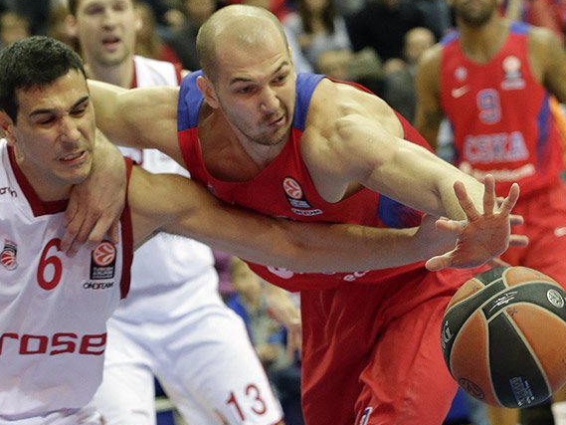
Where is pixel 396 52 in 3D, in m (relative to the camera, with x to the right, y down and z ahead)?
(1.07, -1.51, 10.93)

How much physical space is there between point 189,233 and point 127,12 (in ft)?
5.25

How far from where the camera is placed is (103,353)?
411 centimetres

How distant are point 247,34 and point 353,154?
0.53 m

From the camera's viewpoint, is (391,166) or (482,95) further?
(482,95)

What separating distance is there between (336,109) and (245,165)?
397mm

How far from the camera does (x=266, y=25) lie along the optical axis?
384cm

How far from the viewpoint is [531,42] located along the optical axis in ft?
20.9

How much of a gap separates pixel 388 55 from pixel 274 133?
724 centimetres

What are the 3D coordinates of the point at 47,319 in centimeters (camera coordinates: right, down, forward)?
(-81, 37, 397)

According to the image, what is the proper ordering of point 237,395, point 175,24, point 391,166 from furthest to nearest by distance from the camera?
point 175,24
point 237,395
point 391,166

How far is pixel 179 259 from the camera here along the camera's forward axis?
528 cm

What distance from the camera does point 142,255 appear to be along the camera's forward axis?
5197mm

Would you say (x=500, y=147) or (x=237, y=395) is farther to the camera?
(x=500, y=147)

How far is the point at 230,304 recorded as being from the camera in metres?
6.99

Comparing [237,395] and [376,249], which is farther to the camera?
[237,395]

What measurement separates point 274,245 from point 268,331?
9.65 feet

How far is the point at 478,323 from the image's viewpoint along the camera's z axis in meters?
3.74

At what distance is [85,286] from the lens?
4005 mm

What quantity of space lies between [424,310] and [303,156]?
2.62ft

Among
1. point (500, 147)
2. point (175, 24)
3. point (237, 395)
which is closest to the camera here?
point (237, 395)

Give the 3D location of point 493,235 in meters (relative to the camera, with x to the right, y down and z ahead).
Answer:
(0.63, 0.07, 3.49)

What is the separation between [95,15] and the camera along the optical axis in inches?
206
